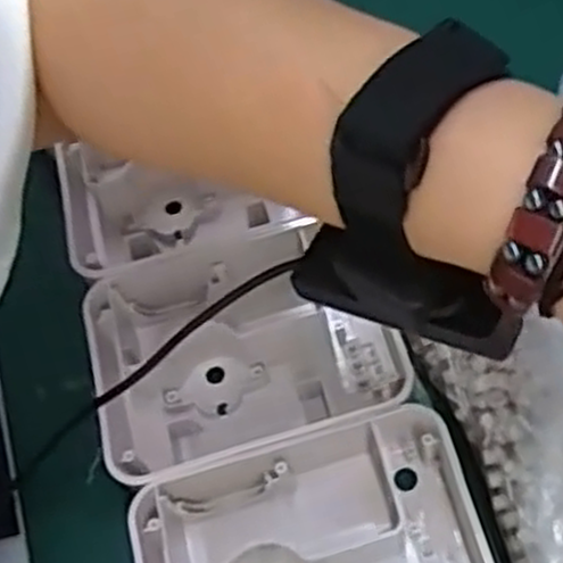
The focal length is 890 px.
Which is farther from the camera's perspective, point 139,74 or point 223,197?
point 223,197

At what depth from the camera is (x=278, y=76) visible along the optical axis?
25.1cm

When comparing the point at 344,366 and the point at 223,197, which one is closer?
the point at 344,366

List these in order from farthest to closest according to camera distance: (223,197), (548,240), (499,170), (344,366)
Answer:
1. (223,197)
2. (344,366)
3. (499,170)
4. (548,240)

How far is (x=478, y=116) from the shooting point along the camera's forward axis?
0.221 meters

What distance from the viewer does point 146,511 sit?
357 millimetres

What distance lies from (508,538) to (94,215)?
25.0 cm

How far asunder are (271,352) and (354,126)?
0.673ft

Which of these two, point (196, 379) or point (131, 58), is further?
point (196, 379)

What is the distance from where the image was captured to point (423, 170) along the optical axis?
0.218 m

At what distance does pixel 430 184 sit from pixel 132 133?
11.1 cm

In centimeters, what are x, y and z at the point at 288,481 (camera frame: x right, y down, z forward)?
(0.4, 8.5, 38.3)

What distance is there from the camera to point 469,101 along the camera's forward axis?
222 mm

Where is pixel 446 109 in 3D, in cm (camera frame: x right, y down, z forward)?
(4.1, -4.3, 21.9)

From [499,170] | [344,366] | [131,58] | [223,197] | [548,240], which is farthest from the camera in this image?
[223,197]

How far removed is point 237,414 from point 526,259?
227 mm

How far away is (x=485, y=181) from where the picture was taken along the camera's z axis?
220 mm

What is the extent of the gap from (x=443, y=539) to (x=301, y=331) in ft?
0.369

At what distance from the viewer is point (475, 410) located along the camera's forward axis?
35.9 centimetres

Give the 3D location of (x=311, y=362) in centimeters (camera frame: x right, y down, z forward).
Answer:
(1.4, 3.7, 41.7)

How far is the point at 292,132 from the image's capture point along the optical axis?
0.255 metres

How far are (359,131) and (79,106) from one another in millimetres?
105

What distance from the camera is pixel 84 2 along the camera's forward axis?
0.271m
